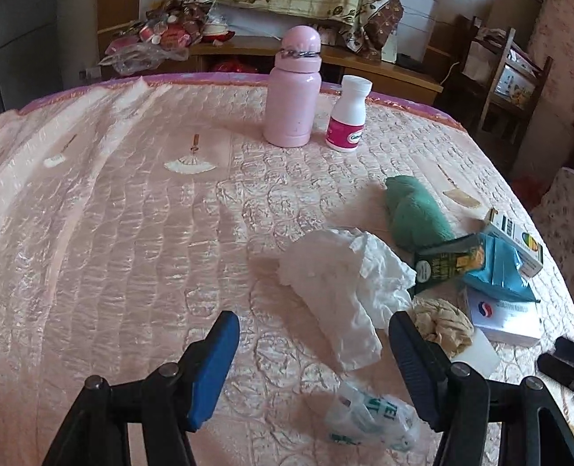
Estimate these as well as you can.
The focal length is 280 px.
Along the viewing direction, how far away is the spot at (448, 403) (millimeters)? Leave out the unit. 57
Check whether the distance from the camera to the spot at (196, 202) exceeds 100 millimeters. Yep.
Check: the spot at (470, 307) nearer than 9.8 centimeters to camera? Nope.
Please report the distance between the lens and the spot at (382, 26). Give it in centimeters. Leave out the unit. 103.9
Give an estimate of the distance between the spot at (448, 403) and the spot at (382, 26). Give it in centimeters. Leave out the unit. 154.5
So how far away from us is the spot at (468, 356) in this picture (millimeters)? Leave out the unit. 155
